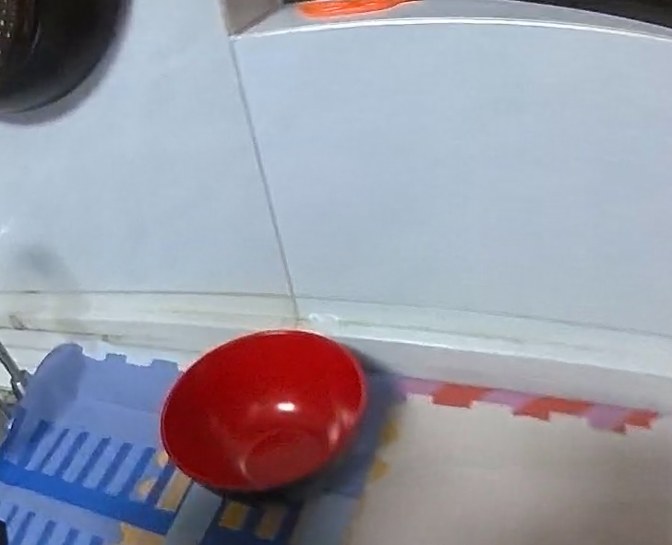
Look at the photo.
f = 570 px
How far away from the viewer does pixel (469,275) sit? Answer in millimeters. Digits only.
337
Find which of pixel (527,412) and pixel (116,359) lies farther from the camera.
pixel (116,359)
Say the depth of pixel (406,390). Answer in millimeters. Digits only.
368
I'd like the distance from the camera to pixel (320,536). Answer in millimeters. Digits only.
297
What's the distance between pixel (320,536) and pixel (527,412)? Answer in millimeters. Digits only.
149
Depth to pixel (204,107), please. Answer in millimeters. Digits only.
322
Where along the depth axis is pixel (136,455), counting from the camera? Answer in millimeters. Digits only.
369
What is the Euclidean distance between pixel (136,455) and pixel (406,390)? Answer in millimeters. Digits only.
195
